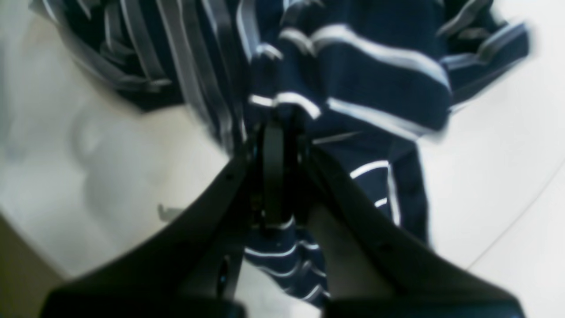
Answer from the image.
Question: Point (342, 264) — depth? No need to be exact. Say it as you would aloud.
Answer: sixty-eight millimetres

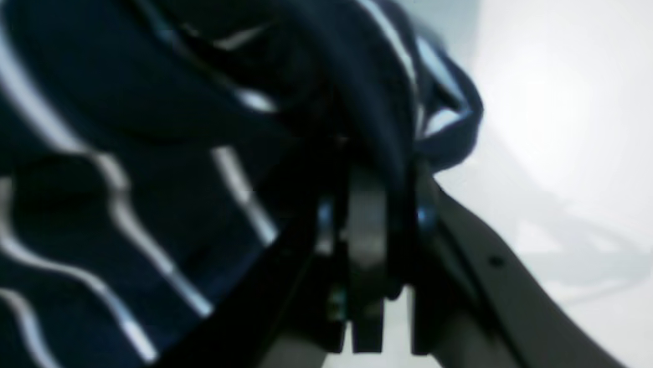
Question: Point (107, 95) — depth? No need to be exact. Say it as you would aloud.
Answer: one hundred twenty-seven millimetres

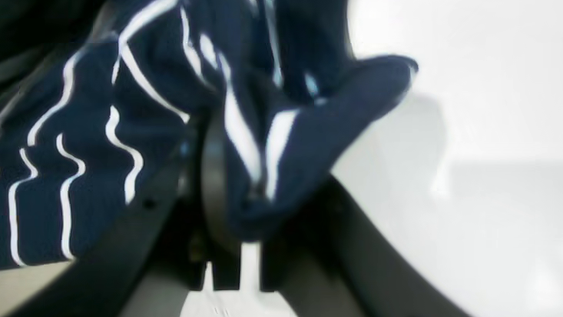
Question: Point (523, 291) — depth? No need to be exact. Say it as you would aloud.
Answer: one hundred ninety-five millimetres

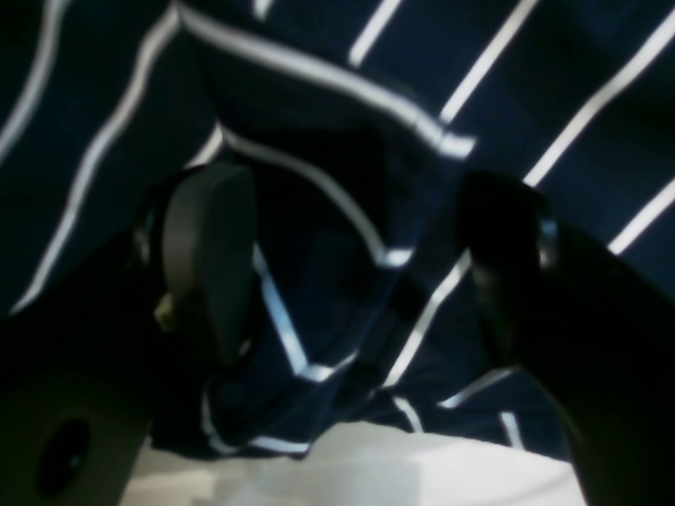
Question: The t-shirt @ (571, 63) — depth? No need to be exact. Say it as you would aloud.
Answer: one hundred eleven millimetres

